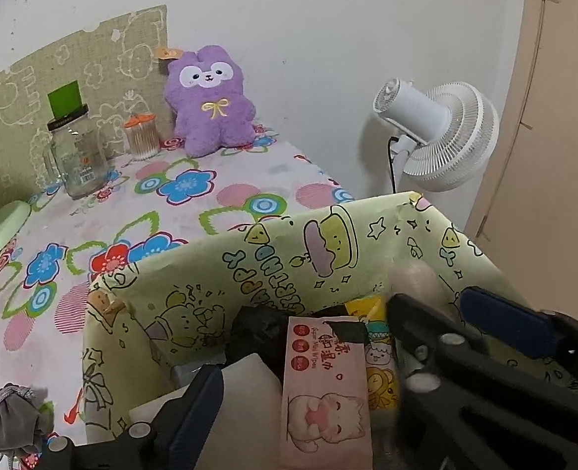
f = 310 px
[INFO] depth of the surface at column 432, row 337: 3 in
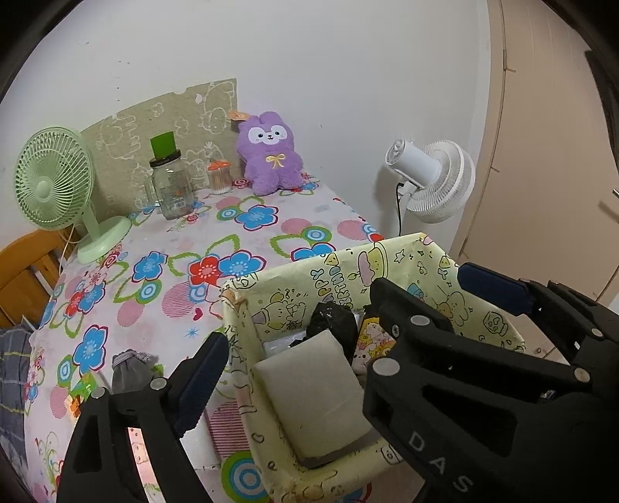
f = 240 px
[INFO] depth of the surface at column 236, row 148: 19 in
